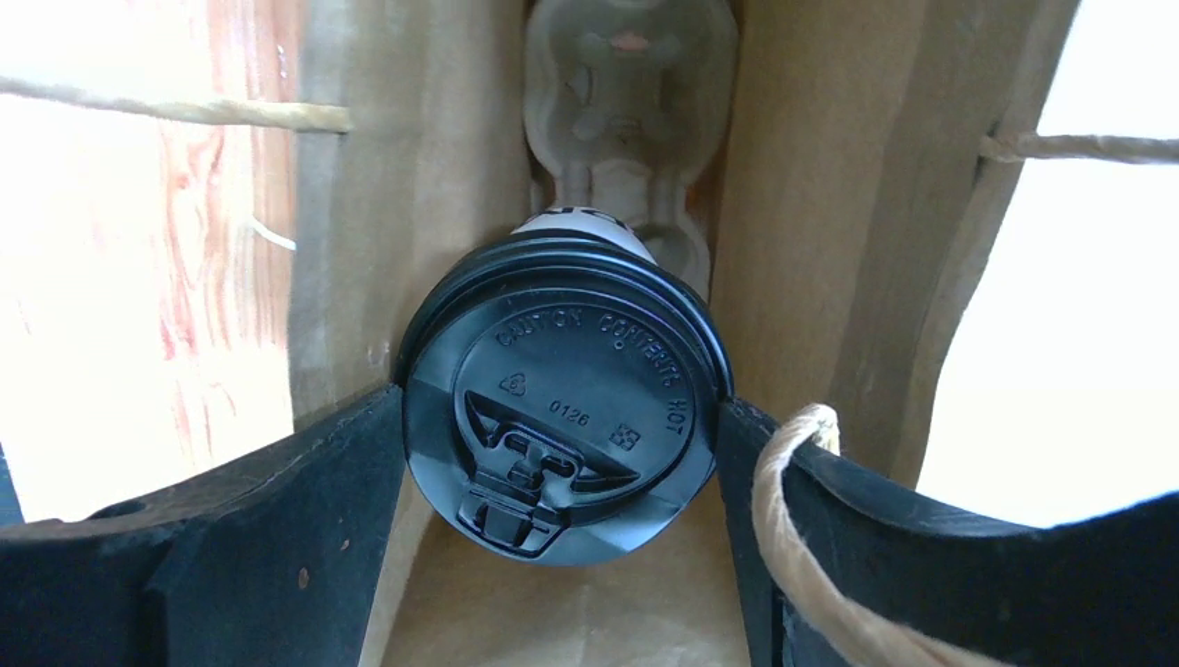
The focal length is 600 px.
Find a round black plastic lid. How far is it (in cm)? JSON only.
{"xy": [566, 381], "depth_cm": 13.8}
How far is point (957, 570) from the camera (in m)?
0.051
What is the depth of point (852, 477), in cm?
8.9
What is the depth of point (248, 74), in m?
0.252
